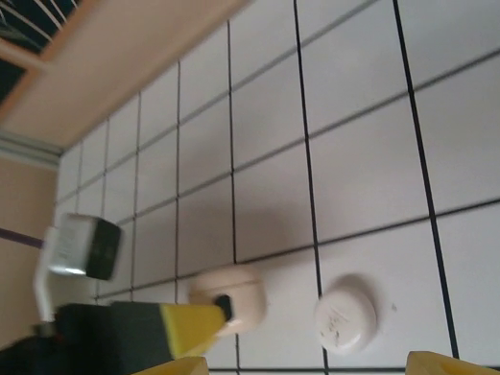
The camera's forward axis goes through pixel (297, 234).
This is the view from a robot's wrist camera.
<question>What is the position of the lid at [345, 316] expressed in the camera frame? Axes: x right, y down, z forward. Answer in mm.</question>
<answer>(34, 59, 269)</answer>
